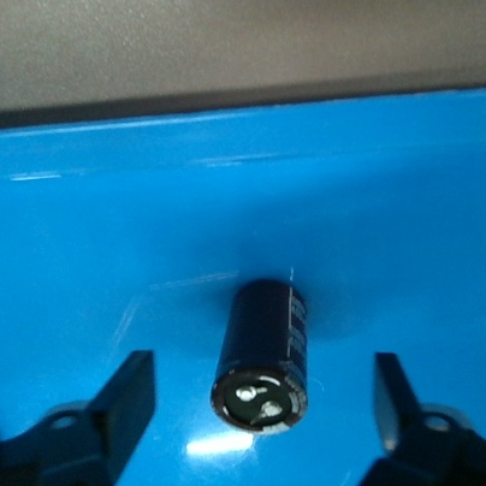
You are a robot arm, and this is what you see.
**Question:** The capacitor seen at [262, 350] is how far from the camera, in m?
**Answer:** 0.145m or so.

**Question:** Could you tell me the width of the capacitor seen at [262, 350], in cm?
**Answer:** 2.7cm or so.

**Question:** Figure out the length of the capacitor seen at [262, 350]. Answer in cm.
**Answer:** My estimate is 5.3cm.

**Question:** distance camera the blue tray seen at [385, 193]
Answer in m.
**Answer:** It's 0.161m away.

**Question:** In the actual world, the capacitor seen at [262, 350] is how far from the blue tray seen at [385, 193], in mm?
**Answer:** Looks like 67mm.

